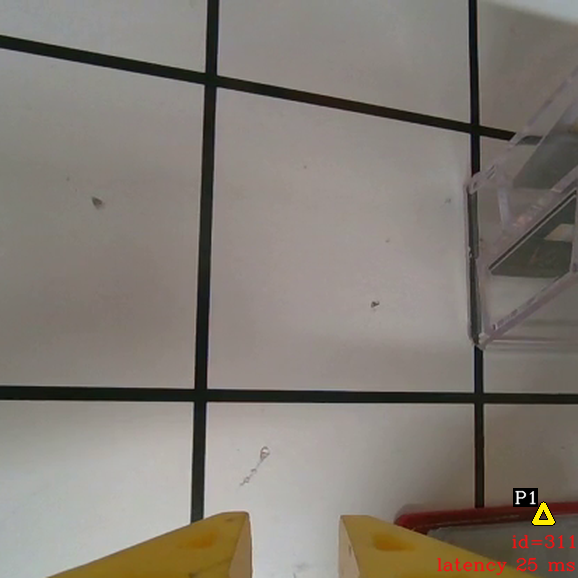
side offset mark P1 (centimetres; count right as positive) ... +9.2
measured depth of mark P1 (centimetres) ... 20.0
